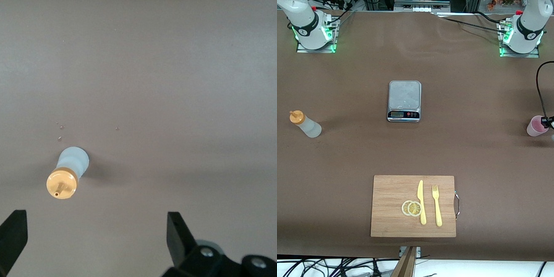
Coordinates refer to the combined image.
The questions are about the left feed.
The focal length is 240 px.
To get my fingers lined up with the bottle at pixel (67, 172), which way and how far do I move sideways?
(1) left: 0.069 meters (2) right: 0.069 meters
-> 1
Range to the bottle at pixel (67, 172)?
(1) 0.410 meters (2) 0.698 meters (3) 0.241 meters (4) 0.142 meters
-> 1
